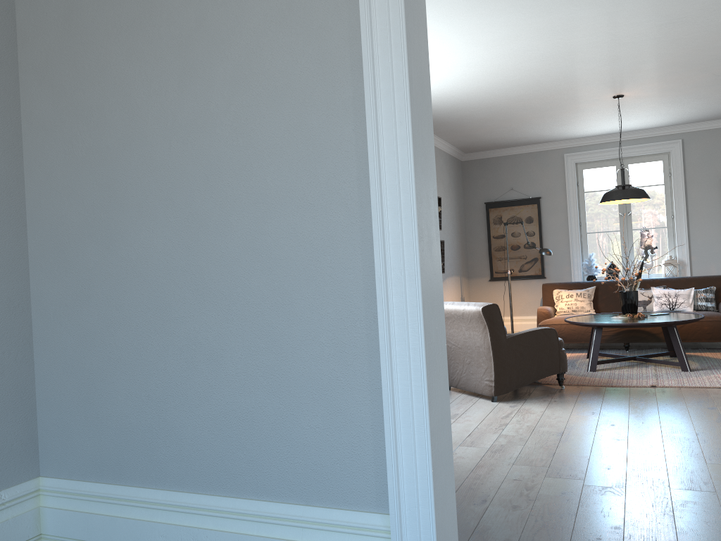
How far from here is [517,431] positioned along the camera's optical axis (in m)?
4.09

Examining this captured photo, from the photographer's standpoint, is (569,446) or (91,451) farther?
(569,446)

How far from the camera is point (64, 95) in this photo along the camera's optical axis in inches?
95.9

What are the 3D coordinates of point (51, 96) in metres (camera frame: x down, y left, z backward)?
(-0.67, 1.22, -2.46)

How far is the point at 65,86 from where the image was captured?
243 centimetres

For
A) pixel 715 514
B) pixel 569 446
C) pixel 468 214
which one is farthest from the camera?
pixel 468 214

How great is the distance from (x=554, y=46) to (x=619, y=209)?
4.17 m

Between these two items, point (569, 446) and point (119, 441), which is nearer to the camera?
point (119, 441)

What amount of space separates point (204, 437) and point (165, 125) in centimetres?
112

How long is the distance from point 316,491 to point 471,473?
1.54 meters

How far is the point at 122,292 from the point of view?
2330 millimetres

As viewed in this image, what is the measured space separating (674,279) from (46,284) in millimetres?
7118

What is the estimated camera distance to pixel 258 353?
2093 millimetres

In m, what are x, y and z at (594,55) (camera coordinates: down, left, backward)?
(-1.70, -1.89, -5.04)

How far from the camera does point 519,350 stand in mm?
5082

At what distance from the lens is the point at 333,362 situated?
6.49ft

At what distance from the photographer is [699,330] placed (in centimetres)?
675

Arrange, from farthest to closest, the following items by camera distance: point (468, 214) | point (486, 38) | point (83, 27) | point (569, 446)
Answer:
point (468, 214) → point (486, 38) → point (569, 446) → point (83, 27)

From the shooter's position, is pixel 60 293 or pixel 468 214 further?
pixel 468 214

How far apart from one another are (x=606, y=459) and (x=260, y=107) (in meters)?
2.66

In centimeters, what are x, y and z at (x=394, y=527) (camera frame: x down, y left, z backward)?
(78, -10, -186)

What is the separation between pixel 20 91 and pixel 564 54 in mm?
3989

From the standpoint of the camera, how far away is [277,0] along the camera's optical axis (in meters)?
2.05
